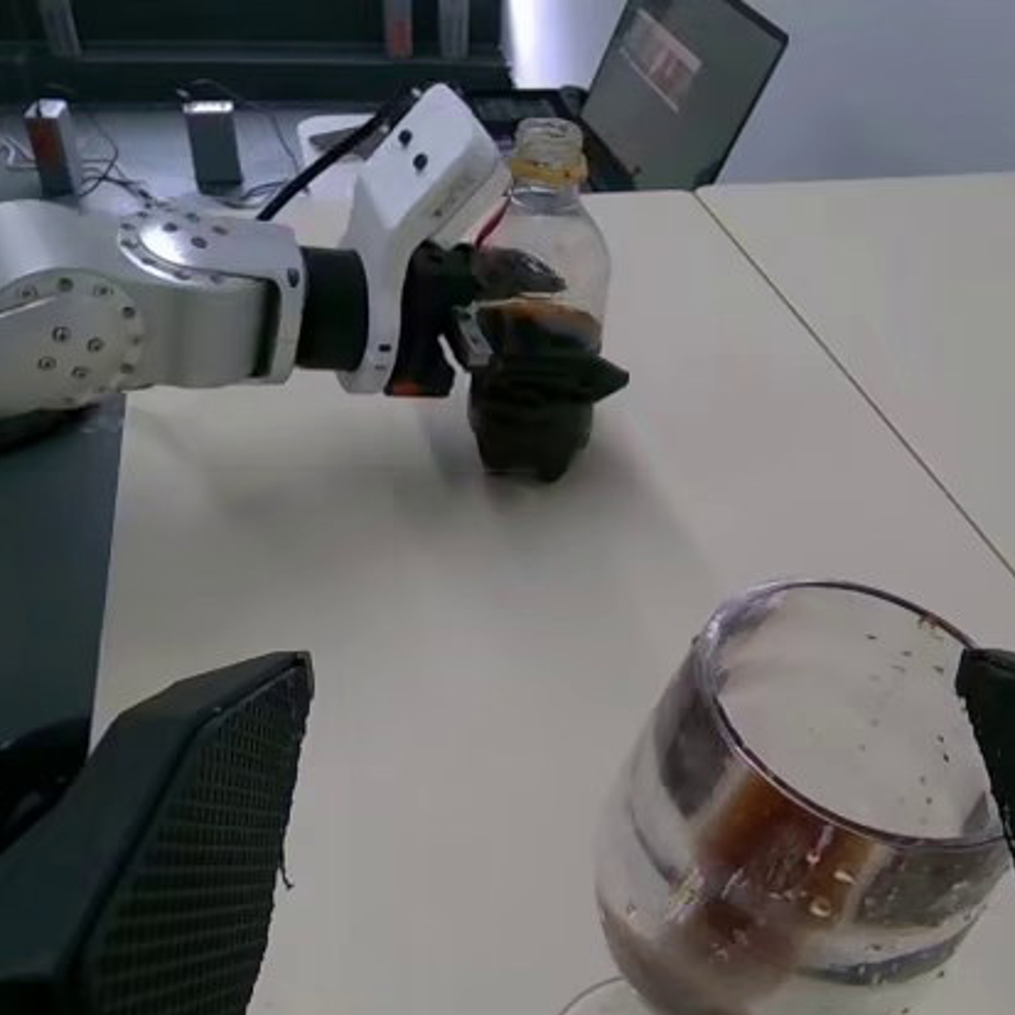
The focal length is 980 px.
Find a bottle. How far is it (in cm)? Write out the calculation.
Position in the image: (541, 264)
Edges: (533, 474), (553, 119)
Size in the image = sqrt((553 - 533)**2 + (474 - 119)**2) = 356 px
True size ~ 14.5 cm
Distance = focal length * true size / size in the image = 980 * 14.5 / 356 = 39.9 cm
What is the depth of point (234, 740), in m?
0.080
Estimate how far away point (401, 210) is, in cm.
34.2
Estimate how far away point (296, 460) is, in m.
0.444
